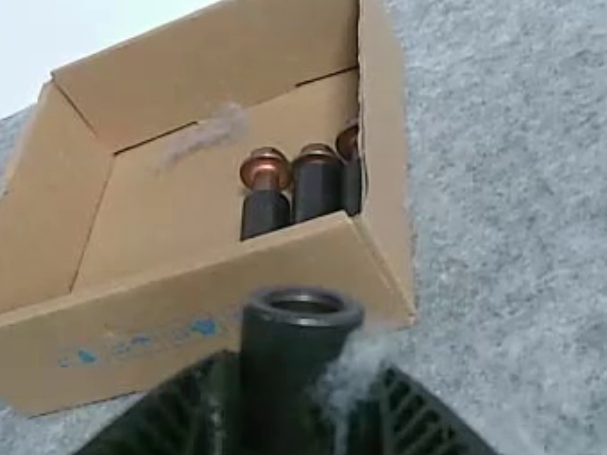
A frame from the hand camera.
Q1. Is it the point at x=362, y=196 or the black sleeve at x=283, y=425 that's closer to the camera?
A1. The black sleeve at x=283, y=425 sits closer.

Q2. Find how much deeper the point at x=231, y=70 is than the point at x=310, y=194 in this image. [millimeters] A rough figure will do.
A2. My estimate is 82 millimeters.

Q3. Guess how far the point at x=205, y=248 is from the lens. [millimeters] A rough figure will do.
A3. Roughly 310 millimeters from the viewpoint.

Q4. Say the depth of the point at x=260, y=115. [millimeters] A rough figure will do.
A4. About 358 millimeters from the camera.

